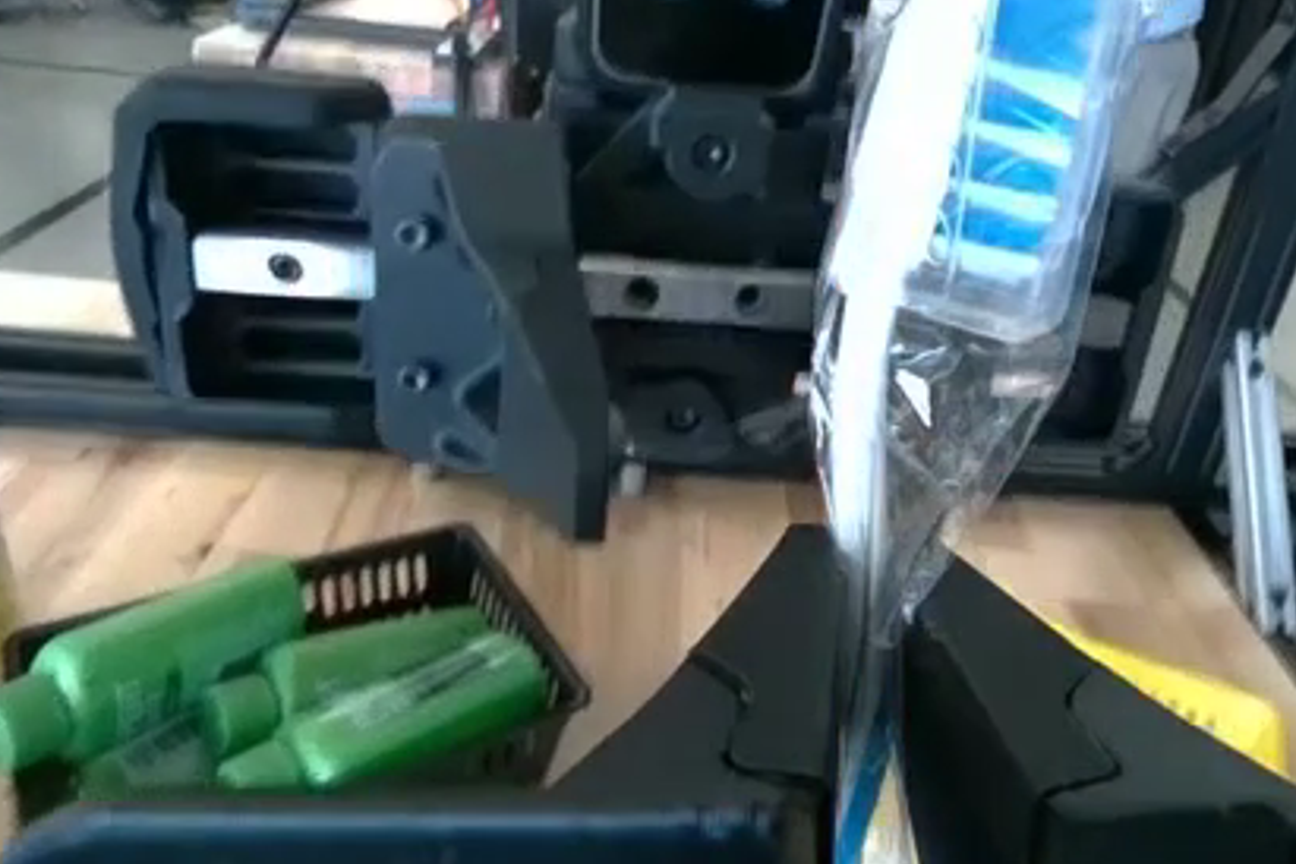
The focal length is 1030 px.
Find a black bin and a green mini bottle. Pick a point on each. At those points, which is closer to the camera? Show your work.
Black bin: at (398, 578), depth ≈ 39.0 cm
Green mini bottle: at (124, 673), depth ≈ 29.3 cm
Depths: 29.3 < 39.0
Closer: green mini bottle
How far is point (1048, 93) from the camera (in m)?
0.093
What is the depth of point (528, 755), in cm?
33.5
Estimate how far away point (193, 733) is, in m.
0.316
